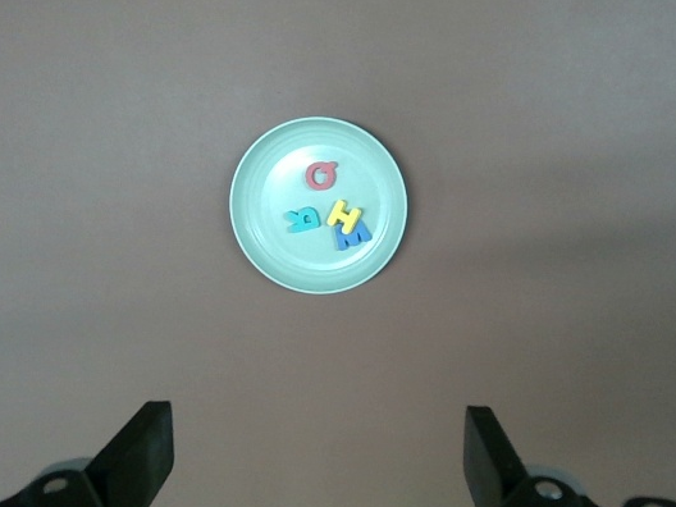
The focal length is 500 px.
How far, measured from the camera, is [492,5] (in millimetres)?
518

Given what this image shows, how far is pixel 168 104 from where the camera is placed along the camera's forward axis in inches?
22.35

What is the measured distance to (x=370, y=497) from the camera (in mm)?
662

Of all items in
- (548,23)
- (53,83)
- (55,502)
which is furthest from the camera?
(53,83)

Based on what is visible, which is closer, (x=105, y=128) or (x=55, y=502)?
(x=55, y=502)

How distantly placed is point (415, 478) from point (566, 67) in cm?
53.3

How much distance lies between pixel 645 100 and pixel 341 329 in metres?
0.431

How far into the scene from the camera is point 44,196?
603 millimetres

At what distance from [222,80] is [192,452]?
0.477m

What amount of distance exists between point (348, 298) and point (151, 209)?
25.9cm

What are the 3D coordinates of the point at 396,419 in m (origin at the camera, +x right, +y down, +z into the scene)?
(0.074, 0.211, 0.633)

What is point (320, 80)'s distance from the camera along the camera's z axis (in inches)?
21.60

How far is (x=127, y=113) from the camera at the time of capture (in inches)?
22.57

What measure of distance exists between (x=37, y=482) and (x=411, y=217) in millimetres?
498

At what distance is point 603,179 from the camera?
548 mm

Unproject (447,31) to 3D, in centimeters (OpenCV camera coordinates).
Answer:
(11.8, -24.0, 52.7)

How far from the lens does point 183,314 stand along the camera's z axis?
0.623 metres

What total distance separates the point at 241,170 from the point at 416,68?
22.4 cm

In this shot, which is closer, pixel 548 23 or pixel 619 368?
pixel 548 23

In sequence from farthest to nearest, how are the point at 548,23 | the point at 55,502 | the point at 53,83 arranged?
the point at 53,83 > the point at 548,23 > the point at 55,502

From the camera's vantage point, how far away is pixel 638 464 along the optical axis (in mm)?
622

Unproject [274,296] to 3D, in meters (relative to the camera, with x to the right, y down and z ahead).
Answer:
(-0.077, 0.052, 0.609)
